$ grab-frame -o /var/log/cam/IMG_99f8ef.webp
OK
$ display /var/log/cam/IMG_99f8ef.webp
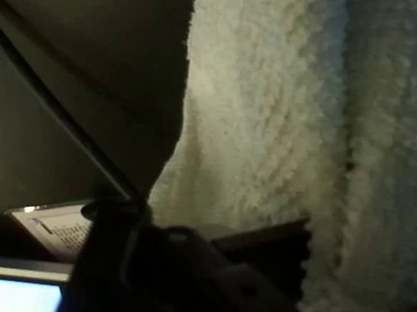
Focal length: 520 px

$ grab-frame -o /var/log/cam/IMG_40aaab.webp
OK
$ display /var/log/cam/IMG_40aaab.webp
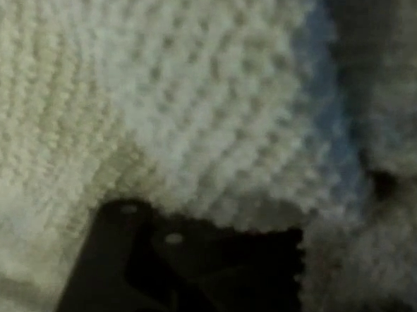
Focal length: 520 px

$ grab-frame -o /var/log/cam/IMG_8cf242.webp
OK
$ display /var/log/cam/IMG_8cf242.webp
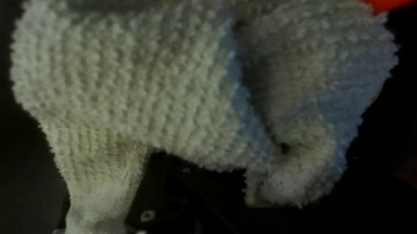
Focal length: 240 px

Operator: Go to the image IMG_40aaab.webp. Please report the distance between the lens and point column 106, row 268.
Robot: About 104mm.
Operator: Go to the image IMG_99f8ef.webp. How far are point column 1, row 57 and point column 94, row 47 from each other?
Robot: ~64mm
